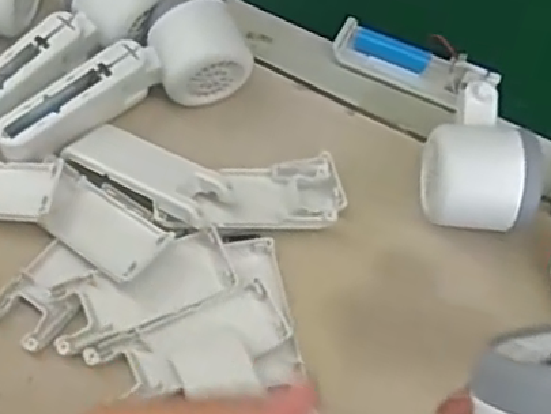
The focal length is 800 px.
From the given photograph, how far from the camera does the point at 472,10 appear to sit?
0.775 metres

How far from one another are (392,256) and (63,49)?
0.768 feet

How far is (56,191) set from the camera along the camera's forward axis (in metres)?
0.462

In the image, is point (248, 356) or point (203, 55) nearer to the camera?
point (248, 356)

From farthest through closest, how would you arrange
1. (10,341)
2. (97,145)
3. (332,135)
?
(332,135) > (97,145) > (10,341)

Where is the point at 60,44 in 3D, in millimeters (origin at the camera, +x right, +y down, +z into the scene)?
(-133, -101, 477)

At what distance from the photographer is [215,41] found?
1.567 ft

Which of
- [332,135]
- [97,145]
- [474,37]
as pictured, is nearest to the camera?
[97,145]

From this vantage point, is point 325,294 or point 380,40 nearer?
point 325,294

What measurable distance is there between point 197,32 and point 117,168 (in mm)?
97

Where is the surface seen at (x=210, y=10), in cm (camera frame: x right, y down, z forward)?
(-4.0, -12.2, 48.7)

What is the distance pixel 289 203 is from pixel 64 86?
0.497 ft

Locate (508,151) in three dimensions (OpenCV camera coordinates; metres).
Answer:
(0.124, -0.031, 0.456)

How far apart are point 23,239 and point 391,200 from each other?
21.8 centimetres

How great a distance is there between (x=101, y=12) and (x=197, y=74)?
79mm

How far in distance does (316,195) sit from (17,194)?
0.177 m

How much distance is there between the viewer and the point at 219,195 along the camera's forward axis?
18.03 inches

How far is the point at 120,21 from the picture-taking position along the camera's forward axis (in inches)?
19.57

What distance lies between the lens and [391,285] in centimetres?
47.7

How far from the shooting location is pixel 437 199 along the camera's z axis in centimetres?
46.6

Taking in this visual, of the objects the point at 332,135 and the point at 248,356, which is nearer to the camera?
the point at 248,356

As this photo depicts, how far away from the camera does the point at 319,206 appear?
1.556 ft

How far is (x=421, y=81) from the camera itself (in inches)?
21.04
